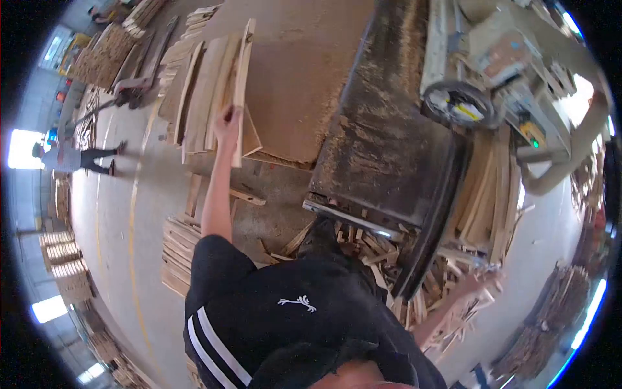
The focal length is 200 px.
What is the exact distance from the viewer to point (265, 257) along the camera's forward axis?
135.8 centimetres

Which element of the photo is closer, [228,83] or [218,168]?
[218,168]

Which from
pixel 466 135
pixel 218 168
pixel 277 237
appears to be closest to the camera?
pixel 218 168

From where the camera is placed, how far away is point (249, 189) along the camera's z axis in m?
1.448

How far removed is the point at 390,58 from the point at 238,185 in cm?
128.3

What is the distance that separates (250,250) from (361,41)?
1470 millimetres

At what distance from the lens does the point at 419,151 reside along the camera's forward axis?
58.0cm

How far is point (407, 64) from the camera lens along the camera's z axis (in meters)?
0.570

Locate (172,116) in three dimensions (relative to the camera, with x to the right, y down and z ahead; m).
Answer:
(-0.604, -0.296, 0.641)

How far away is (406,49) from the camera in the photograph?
0.563m

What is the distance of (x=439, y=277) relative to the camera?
2.856 ft

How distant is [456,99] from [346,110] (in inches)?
13.52

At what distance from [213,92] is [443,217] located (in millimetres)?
851

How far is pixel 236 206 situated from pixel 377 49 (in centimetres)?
146.6

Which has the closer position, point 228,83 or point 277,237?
point 228,83

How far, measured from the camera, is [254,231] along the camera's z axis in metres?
1.472

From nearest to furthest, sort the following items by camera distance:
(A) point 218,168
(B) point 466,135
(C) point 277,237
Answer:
(A) point 218,168 → (B) point 466,135 → (C) point 277,237

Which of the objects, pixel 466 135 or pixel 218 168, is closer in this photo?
pixel 218 168

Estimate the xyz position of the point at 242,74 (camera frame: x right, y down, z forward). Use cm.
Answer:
(-20.2, -31.3, 46.5)

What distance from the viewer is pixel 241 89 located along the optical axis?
1.571 ft

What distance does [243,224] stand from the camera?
58.74 inches

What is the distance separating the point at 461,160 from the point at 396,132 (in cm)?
24.8

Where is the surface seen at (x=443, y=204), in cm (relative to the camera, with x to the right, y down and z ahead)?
(41.0, 5.5, 54.0)
